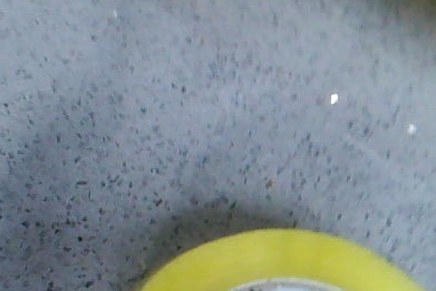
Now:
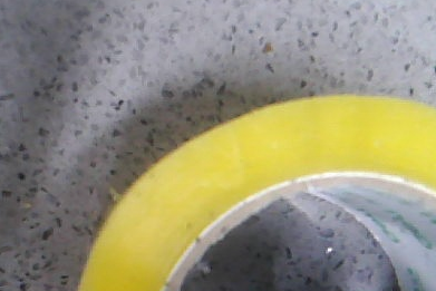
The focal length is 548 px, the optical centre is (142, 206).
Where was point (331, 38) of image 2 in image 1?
[315, 186]
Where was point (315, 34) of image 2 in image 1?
[303, 181]
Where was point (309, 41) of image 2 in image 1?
[299, 186]
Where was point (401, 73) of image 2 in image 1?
[363, 219]
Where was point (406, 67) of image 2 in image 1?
[366, 216]
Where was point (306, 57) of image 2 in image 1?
[295, 195]
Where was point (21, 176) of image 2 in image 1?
[80, 239]
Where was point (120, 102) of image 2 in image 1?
[160, 201]
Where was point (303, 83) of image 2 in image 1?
[291, 212]
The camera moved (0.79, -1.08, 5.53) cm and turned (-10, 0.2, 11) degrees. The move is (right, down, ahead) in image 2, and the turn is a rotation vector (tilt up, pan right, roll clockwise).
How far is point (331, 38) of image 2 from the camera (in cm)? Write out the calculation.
Match in image 1: (315, 186)
Lens distortion: small
Without the rotation = (315, 186) rotated by (10, -0.2, -11) degrees = (301, 56)
Parallax in x = 301 - 331 = -30 px
Pixels from centre = 301 - 142 = 159 px
Depth = (focal length * move right - pixels from centre * move ahead) / parallax = (548 * 0.79 - 159 * 5.53) / (-30) = (432.92 - 879.27) / (-30) = -446.35 / (-30) = 14.9 cm
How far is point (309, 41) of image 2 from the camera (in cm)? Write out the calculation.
Match in image 1: (299, 186)
Lens distortion: small
Without the rotation = (299, 186) rotated by (10, -0.2, -11) degrees = (285, 59)
Parallax in x = 285 - 309 = -24 px
Pixels from centre = 285 - 142 = 143 px
Depth = (focal length * move right - pixels from centre * move ahead) / parallax = (548 * 0.79 - 143 * 5.53) / (-24) = (432.92 - 790.79) / (-24) = -357.87 / (-24) = 14.9 cm
